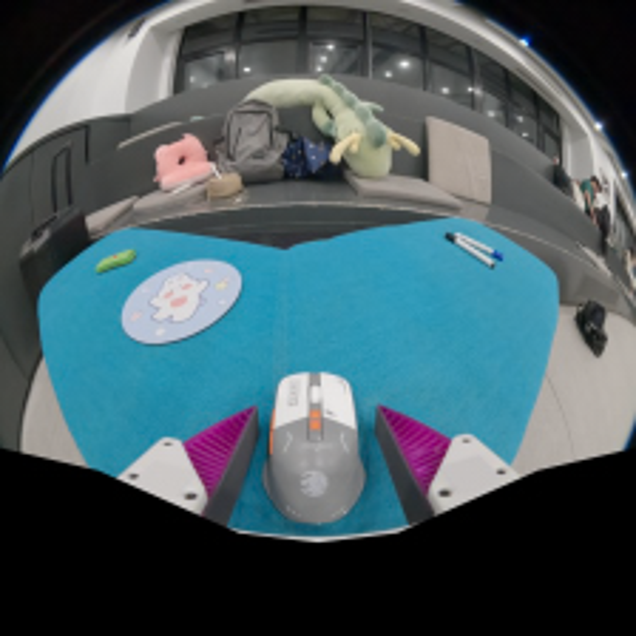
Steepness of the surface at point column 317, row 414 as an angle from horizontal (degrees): 15°
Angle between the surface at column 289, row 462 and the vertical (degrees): 68°
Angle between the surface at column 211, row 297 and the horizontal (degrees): 1°
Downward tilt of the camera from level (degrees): 41°
